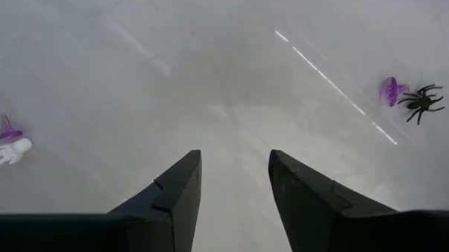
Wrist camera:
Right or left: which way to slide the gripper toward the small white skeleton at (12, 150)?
Left.
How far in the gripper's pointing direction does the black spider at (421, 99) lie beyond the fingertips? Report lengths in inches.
4in.
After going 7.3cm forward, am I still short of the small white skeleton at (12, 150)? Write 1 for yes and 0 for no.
1
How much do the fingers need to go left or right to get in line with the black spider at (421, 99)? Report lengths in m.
Right by 0.16m.
